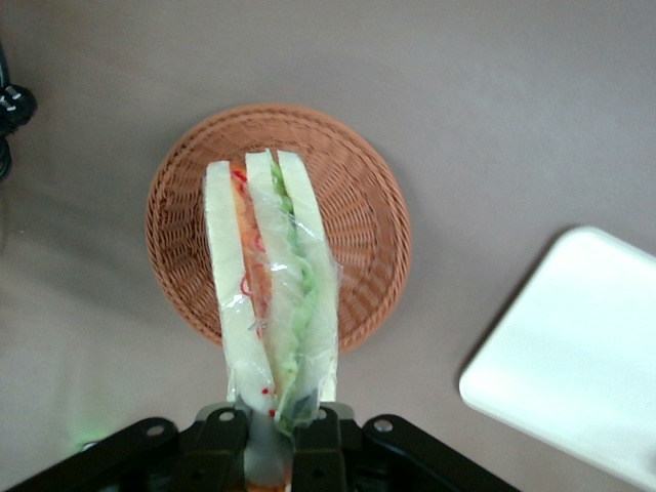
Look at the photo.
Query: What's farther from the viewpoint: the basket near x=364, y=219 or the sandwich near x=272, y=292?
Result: That would be the basket.
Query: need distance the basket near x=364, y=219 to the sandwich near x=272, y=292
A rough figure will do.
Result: My estimate is 32cm.
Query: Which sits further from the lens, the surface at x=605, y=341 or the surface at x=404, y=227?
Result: The surface at x=605, y=341 is the more distant one.
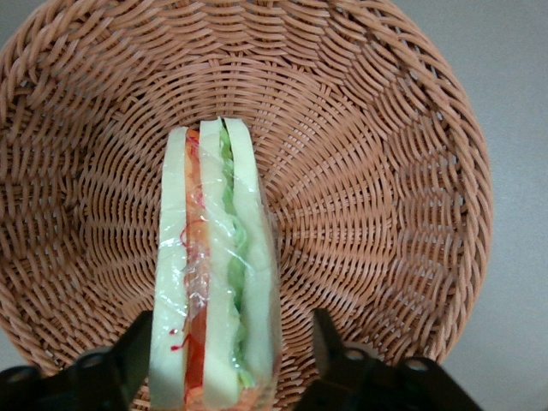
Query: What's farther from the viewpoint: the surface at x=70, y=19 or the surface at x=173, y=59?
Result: That would be the surface at x=173, y=59.
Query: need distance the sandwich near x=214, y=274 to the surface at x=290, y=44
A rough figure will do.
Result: My estimate is 14cm.
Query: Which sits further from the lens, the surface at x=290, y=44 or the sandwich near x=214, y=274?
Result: The surface at x=290, y=44 is the more distant one.
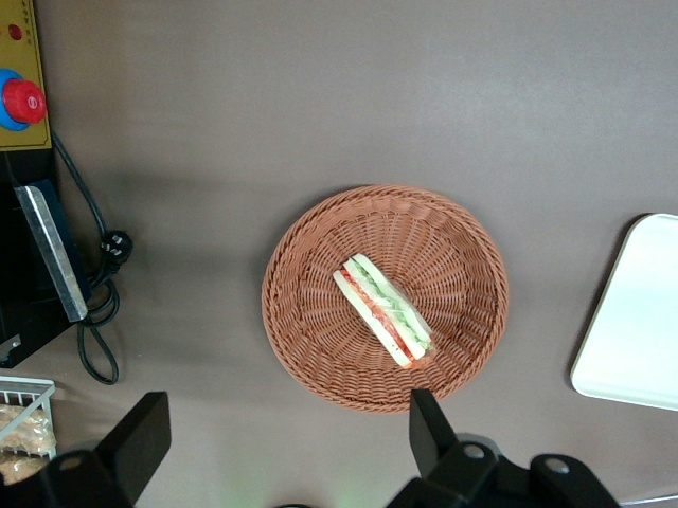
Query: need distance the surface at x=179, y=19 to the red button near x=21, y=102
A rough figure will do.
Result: My estimate is 19cm.
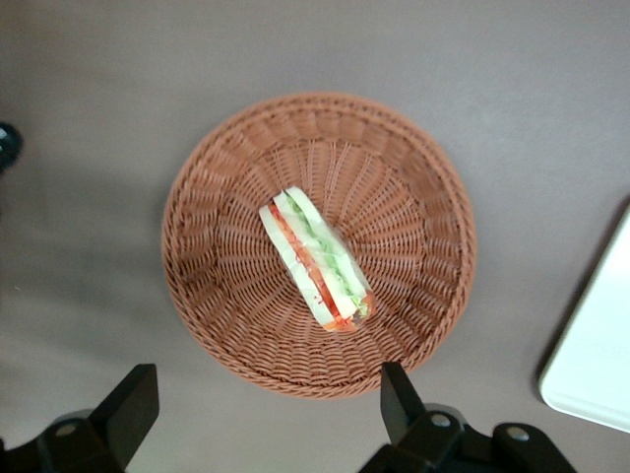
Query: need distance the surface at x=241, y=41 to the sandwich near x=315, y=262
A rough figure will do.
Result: My estimate is 23cm.
